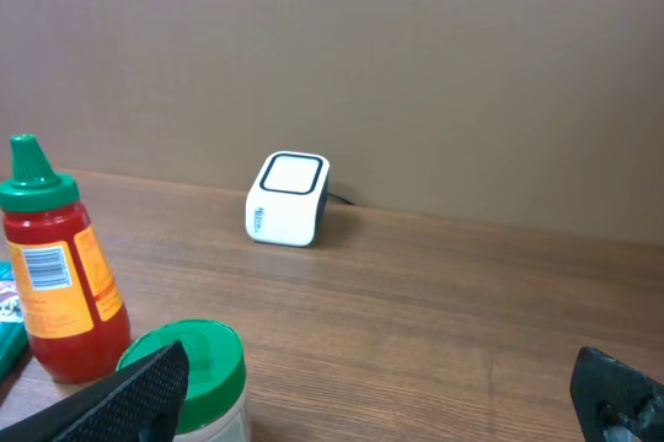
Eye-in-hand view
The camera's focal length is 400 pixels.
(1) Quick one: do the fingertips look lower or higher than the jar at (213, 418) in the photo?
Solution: Higher.
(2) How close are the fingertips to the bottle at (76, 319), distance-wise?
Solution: 10.9 in.
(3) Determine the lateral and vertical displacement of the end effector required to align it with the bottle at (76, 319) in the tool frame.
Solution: Left: 8.3 in, down: 4.1 in.
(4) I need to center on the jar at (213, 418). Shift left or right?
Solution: Left.
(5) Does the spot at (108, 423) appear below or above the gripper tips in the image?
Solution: Below.
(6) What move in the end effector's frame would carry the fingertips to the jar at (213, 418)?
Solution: Left: 3.4 in, down: 4.2 in, forward: 2.8 in.
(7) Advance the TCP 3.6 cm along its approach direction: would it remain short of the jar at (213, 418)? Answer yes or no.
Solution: Yes.
